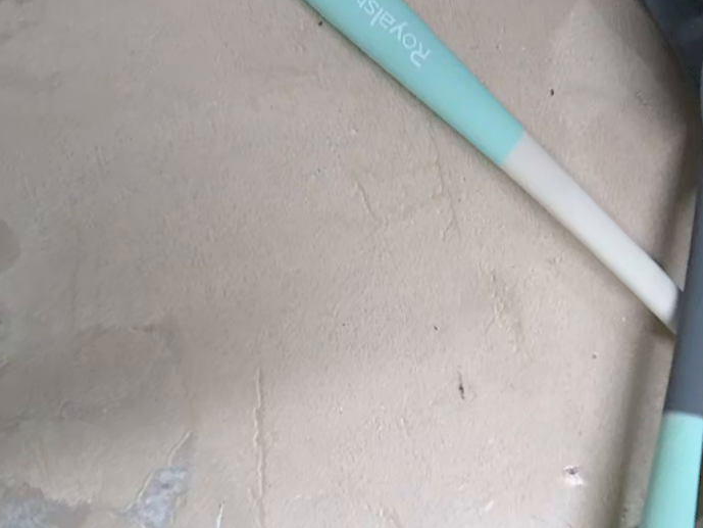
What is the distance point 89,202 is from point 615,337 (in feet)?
0.561

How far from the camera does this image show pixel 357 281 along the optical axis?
21.9cm

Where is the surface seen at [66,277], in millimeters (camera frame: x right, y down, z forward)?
(-79, 5, 209)

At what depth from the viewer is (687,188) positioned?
0.792ft

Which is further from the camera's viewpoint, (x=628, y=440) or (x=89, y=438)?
(x=628, y=440)

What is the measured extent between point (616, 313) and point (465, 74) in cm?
9.1

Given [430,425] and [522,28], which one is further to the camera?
[522,28]

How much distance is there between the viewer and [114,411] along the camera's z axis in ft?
0.671

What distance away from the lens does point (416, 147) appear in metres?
0.228

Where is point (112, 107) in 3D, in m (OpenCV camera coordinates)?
(-0.067, -0.041, 0.218)

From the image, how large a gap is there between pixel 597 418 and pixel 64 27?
0.653 ft

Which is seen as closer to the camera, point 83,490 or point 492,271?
point 83,490

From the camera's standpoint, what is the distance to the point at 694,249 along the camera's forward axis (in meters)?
0.224

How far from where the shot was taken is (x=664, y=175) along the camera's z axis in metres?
0.241

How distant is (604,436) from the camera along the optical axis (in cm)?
22.2

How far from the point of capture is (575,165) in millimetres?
236

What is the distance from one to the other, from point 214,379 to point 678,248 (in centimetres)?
16.5

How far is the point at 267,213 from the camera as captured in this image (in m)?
0.219

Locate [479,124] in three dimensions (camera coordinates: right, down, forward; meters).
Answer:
(0.042, -0.041, 0.221)

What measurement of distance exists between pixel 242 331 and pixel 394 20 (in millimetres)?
100
